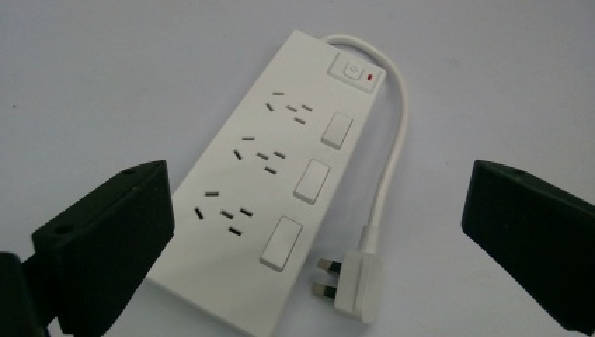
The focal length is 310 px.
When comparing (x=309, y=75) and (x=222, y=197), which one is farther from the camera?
(x=309, y=75)

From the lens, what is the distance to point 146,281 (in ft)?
0.58

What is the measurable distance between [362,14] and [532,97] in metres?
0.18

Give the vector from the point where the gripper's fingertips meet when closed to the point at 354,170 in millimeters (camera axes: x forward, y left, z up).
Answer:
(118, -33, 1)

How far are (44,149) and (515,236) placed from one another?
0.26 metres

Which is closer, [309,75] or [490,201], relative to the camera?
[490,201]

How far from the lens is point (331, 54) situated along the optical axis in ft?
0.81

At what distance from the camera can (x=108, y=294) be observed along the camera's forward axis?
0.215 ft

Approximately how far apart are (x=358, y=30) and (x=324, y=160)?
0.561ft

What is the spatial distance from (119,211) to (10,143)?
20.3 centimetres

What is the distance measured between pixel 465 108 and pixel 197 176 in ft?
0.78

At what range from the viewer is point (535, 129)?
274 millimetres

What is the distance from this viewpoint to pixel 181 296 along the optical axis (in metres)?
0.16

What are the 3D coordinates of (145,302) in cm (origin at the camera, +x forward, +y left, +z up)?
(17.2, 8.7, -7.6)

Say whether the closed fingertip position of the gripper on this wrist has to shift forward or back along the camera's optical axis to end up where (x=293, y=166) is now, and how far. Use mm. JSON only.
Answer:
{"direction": "forward", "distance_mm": 85}

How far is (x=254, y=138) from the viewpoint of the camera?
0.20m

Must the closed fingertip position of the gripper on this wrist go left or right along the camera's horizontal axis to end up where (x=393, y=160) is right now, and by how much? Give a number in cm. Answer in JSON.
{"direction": "right", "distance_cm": 5.3}

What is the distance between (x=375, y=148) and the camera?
0.790 ft

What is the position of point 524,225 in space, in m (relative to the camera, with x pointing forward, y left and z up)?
(0.076, -0.057, -0.014)

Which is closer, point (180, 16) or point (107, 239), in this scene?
point (107, 239)

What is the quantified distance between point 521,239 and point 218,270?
0.448 feet

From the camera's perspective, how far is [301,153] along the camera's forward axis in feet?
0.66

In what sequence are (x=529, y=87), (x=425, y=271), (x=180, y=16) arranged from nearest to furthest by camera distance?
(x=425, y=271) < (x=180, y=16) < (x=529, y=87)

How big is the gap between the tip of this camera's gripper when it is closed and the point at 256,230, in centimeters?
7.9

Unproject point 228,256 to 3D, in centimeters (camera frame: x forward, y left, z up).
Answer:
(16.7, 3.8, -4.8)

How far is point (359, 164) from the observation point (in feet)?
0.76

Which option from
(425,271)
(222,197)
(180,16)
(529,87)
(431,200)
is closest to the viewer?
(222,197)
